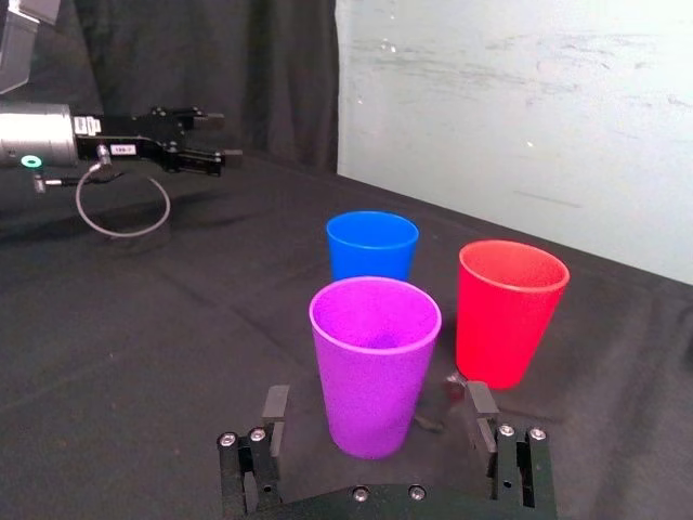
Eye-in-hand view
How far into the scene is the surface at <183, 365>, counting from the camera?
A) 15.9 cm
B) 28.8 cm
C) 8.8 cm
B
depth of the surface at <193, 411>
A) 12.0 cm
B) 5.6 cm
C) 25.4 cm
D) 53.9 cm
C
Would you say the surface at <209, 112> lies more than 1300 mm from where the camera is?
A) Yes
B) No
B
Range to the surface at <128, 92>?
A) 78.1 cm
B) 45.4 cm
A
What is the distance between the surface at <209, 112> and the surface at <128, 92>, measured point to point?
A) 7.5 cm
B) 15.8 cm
B
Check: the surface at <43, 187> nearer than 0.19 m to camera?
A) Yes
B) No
B
